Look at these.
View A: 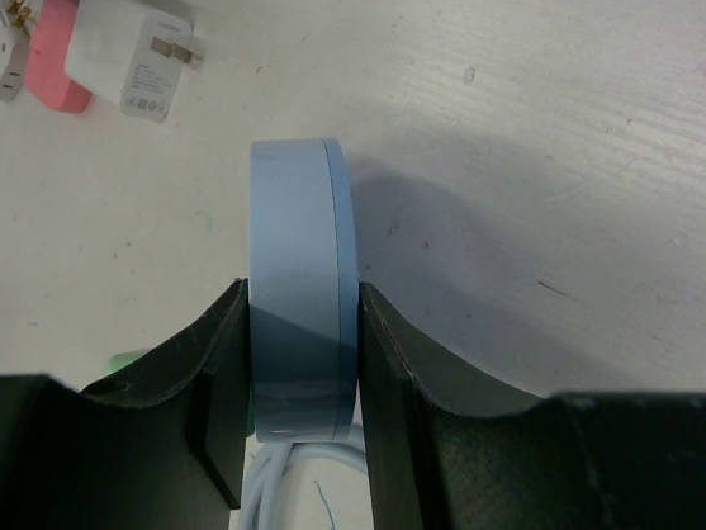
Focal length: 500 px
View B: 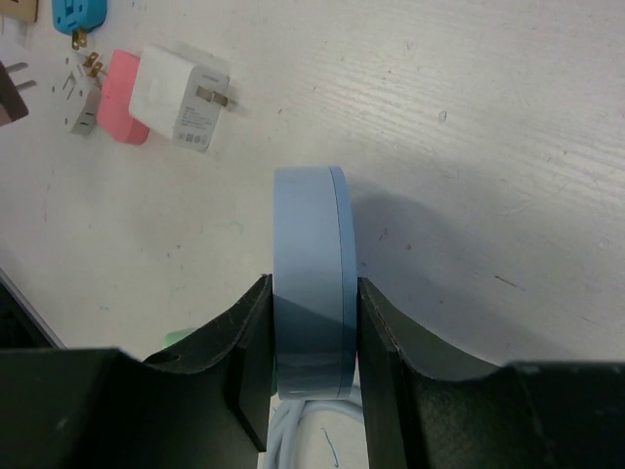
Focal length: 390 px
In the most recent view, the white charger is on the left.
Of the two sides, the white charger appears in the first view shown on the left.
